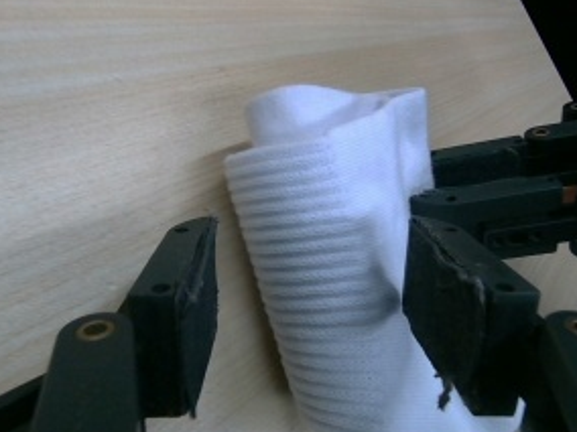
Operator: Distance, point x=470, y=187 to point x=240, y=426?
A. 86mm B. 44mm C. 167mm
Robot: A
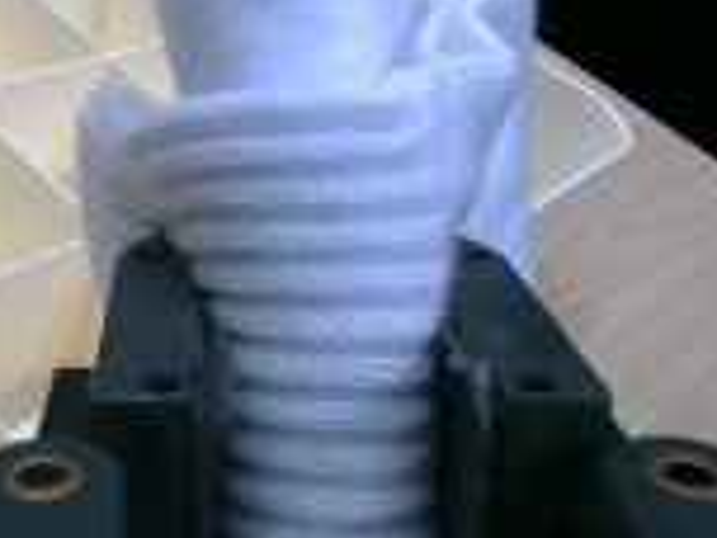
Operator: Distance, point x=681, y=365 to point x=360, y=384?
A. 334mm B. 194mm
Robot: A
